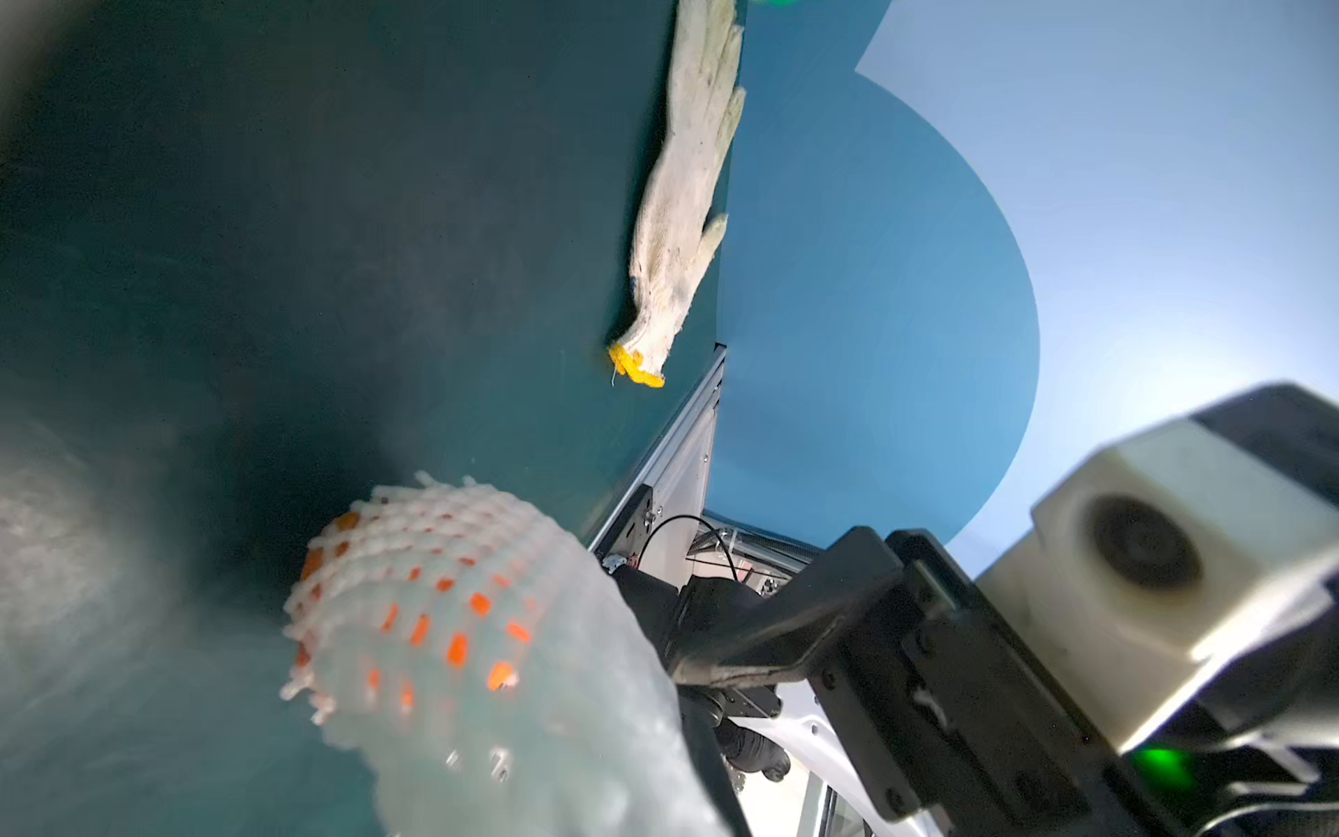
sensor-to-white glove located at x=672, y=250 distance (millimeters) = 291
